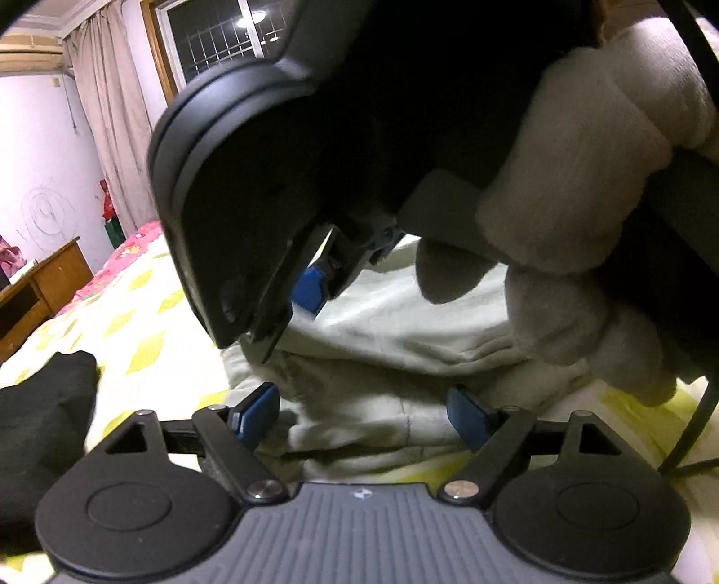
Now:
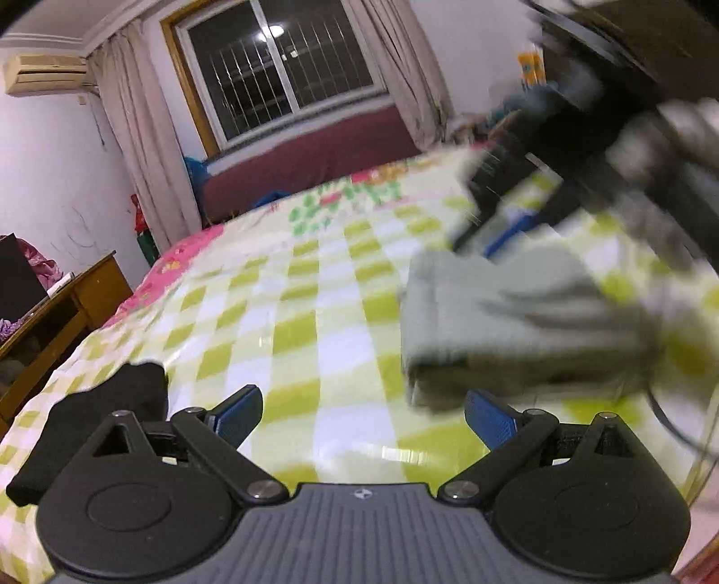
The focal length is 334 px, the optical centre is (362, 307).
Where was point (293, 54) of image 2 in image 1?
[273, 39]
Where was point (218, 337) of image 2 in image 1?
[155, 325]
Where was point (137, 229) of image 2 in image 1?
[105, 216]
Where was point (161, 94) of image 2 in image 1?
[136, 77]
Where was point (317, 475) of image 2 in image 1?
hidden
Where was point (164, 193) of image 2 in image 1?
[133, 180]
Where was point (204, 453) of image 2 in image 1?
on the gripper
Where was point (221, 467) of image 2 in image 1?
on the gripper
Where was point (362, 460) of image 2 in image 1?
hidden
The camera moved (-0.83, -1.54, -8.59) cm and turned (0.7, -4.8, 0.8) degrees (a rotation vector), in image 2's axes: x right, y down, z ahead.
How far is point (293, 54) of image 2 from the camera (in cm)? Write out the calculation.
Same point in image 1: (273, 39)
Lens distortion: too large to triangulate
Depth ≈ 186.2 cm
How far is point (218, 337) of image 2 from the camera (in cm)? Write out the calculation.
Same point in image 1: (155, 325)
Lens distortion: too large to triangulate
Depth ≈ 44.4 cm
